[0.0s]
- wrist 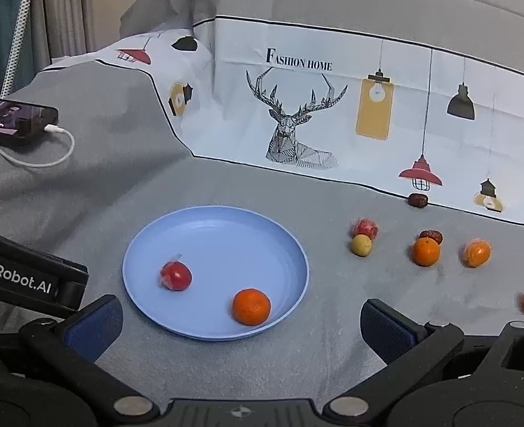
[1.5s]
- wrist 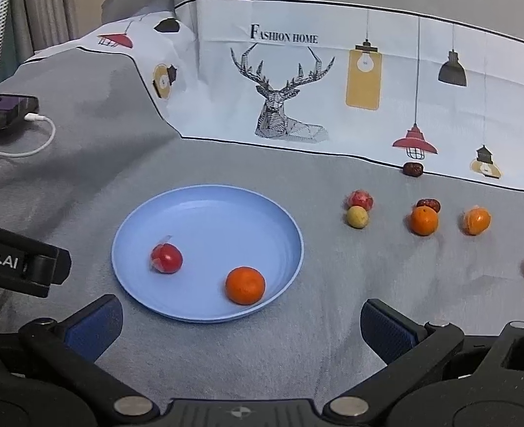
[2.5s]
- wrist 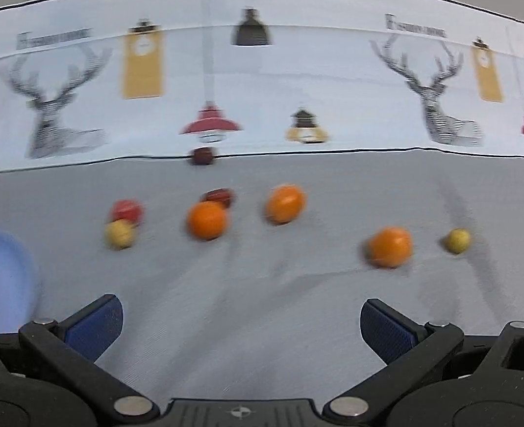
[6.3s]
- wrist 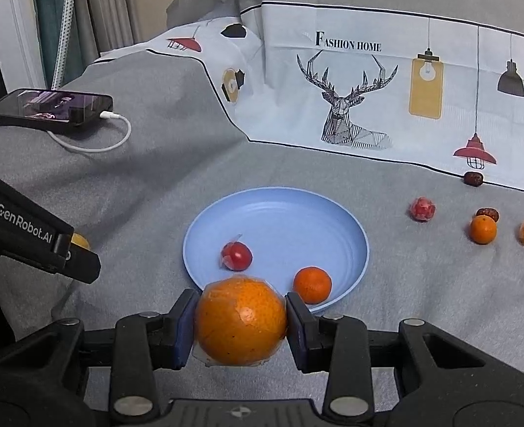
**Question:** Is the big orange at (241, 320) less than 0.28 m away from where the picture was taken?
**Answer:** Yes.

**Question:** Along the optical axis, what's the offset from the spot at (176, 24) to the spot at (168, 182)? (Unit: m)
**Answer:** -0.327 m.

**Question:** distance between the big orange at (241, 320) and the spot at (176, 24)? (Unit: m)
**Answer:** 0.875 m.

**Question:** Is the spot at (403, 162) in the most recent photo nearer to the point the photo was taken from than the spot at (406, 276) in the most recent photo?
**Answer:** No.

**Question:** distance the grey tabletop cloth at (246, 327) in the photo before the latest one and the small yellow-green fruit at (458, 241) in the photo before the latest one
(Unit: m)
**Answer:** 0.231 m.

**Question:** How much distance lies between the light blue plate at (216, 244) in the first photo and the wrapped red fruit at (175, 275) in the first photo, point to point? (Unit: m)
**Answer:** 0.082 m.

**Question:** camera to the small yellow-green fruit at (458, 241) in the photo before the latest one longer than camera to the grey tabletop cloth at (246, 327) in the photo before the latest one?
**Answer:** Yes.

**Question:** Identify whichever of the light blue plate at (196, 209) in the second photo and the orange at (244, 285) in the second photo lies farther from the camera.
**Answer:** The light blue plate.

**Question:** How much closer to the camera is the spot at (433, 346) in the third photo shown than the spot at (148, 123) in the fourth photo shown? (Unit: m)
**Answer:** 0.348 m.

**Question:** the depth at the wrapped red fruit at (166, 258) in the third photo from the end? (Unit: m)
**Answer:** 0.351 m.

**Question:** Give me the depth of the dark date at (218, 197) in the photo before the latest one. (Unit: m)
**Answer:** 0.371 m.

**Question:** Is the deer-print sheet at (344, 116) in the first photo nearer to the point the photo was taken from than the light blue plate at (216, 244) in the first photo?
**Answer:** No.

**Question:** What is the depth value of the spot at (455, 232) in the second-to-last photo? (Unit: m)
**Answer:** 0.341 m.

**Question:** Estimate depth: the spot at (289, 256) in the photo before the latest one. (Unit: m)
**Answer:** 0.329 m.

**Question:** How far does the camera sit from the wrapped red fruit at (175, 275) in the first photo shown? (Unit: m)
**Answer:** 0.363 m.

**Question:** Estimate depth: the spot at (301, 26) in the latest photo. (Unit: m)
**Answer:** 0.638 m.

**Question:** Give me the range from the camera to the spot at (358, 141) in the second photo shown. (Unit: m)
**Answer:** 0.592 m.

